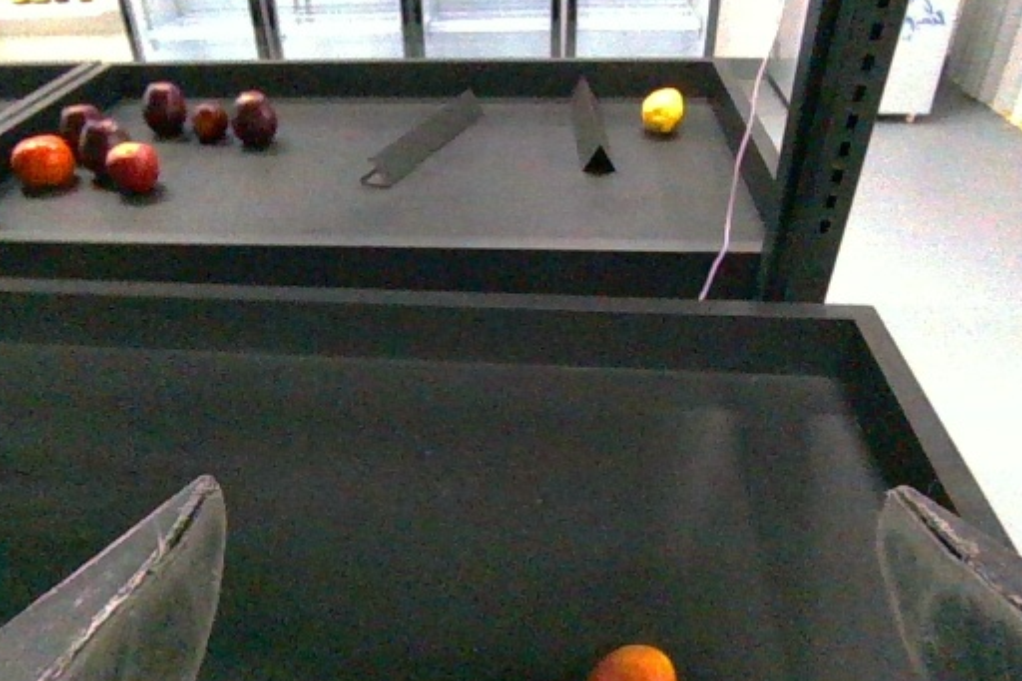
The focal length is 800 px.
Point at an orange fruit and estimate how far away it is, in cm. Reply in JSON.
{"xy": [42, 162], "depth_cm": 121.7}
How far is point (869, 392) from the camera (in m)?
0.710
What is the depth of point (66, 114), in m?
1.312
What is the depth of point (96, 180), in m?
1.234
